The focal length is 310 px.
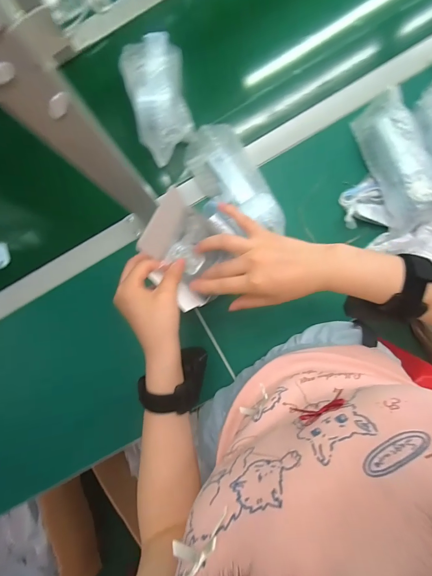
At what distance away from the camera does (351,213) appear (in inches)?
19.17

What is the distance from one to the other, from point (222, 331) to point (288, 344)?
11.8 centimetres

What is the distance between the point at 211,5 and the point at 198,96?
0.699 feet

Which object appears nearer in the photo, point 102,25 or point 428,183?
point 428,183

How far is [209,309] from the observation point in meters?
0.525

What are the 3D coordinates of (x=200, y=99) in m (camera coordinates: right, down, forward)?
(-0.048, -0.584, 0.967)

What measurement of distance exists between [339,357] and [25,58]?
1.203 ft

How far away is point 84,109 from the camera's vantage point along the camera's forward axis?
10.87 inches

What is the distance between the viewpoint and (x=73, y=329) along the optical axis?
790mm

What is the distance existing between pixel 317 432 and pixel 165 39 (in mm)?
614

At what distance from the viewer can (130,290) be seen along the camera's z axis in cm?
32.3

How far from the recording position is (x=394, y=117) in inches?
17.81

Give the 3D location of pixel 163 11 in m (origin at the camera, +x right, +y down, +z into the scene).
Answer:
(-0.136, -0.715, 0.807)

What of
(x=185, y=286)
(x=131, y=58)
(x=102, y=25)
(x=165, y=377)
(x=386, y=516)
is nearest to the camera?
(x=386, y=516)

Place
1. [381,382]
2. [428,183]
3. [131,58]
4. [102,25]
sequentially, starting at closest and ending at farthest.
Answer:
[381,382] → [428,183] → [131,58] → [102,25]

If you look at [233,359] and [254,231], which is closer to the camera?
[254,231]

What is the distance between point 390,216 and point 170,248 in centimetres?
35.8

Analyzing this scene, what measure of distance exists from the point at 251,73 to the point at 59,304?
33.43 inches

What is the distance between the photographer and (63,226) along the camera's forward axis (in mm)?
849

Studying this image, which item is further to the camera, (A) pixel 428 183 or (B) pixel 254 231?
(A) pixel 428 183

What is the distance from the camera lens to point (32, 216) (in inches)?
30.80

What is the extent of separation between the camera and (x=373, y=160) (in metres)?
0.495

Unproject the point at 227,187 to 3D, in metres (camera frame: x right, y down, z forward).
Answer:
(0.018, -0.159, 0.491)
